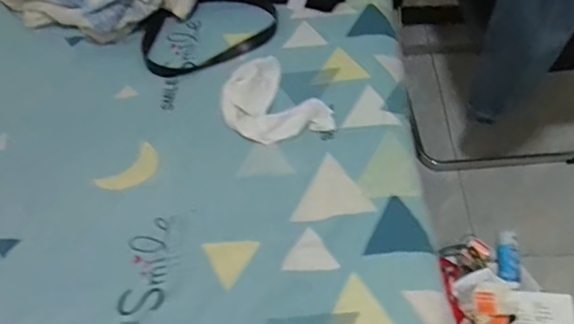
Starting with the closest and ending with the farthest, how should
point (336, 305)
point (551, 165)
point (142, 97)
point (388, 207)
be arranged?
point (336, 305), point (388, 207), point (142, 97), point (551, 165)

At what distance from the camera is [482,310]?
3.335 ft

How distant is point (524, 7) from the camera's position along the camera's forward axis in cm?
102.1

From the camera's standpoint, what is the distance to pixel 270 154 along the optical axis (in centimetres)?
102.4

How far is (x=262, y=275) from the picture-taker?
0.881 metres

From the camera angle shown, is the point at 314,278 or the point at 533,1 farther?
the point at 533,1

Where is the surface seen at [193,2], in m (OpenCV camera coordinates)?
(-0.226, -0.385, 1.248)

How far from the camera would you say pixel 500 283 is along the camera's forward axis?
1055 millimetres

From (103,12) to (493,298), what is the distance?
103.3cm

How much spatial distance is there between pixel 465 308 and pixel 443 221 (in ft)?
1.578

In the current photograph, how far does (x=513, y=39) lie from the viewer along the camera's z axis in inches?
42.35

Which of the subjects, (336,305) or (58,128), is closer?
(336,305)

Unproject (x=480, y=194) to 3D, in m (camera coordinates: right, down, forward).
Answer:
(0.599, 0.100, 1.598)

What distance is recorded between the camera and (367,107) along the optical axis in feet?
3.530

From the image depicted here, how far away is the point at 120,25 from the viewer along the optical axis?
1.207 metres

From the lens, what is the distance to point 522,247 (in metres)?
1.468

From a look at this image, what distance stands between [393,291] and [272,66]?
54.3 centimetres

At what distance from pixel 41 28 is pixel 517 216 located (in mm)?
1427

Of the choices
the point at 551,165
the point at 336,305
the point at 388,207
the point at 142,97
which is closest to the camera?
the point at 336,305

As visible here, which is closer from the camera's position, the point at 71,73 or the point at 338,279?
the point at 338,279

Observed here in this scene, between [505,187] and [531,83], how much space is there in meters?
0.565

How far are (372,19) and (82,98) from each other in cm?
70.4

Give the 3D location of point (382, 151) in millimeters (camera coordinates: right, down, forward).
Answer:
(188, -20, 1021)
